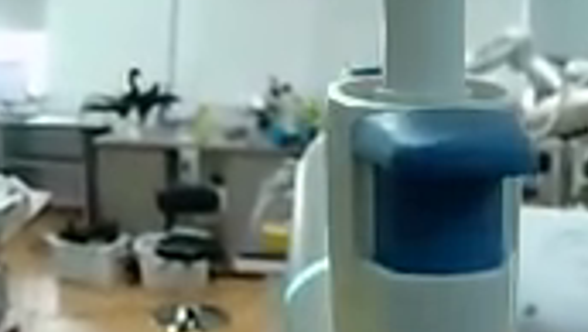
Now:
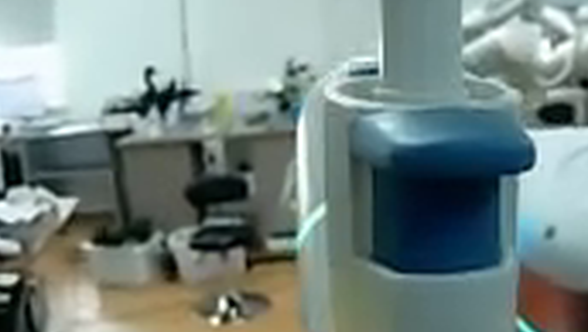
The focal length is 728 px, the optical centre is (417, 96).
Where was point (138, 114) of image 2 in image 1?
[118, 114]
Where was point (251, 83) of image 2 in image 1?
[233, 97]
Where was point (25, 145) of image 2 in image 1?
[1, 130]
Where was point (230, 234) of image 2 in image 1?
[196, 245]
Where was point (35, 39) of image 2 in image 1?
[25, 25]
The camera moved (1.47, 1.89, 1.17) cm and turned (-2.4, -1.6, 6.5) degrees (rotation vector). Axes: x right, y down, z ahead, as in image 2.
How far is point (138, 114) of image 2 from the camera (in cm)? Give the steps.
Match in image 1: (118, 114)
Lens distortion: too large to triangulate
Depth ≈ 431.0 cm
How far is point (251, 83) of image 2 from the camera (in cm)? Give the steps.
Match in image 1: (233, 97)
Lens distortion: small
Without the rotation = (233, 97) rotated by (2.4, 1.6, -6.5) degrees = (254, 86)
Shift in x = 254 - 251 = 3 px, too small to triangulate
Depth ≈ 516.5 cm
